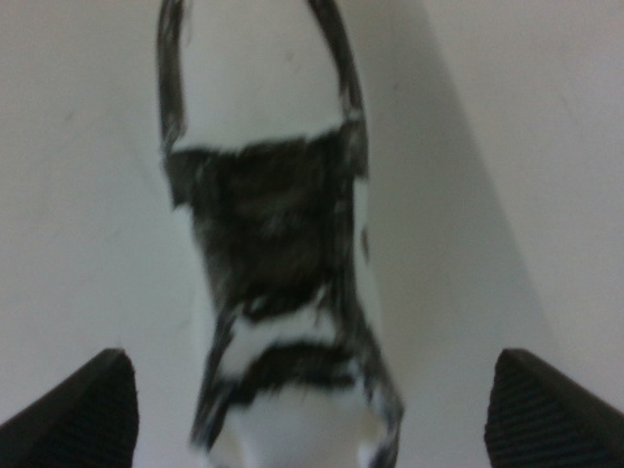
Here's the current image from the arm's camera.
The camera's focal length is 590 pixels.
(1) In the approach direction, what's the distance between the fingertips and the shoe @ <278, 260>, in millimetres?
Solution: 12 mm
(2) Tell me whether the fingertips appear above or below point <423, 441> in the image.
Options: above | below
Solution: above
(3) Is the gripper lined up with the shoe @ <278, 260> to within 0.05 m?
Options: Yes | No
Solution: Yes
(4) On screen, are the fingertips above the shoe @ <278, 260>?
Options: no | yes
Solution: no
